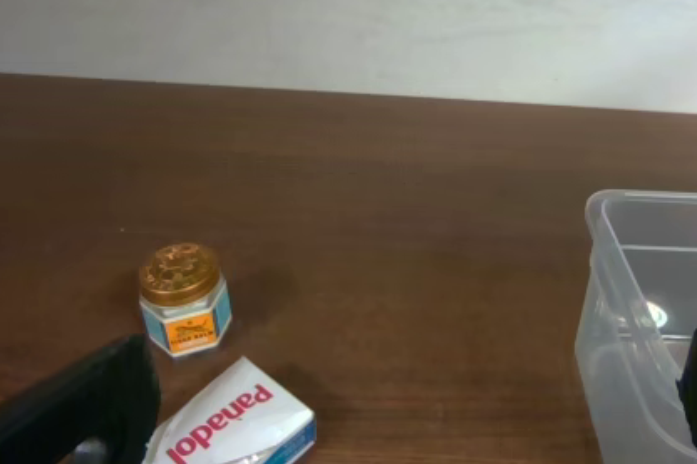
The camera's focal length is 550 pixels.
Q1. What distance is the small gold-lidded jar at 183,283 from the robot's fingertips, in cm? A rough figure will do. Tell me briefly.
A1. 22 cm in a straight line.

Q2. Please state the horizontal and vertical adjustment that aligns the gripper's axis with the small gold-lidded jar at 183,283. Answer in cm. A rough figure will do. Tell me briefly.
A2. Shift 12 cm to the left and 10 cm down.

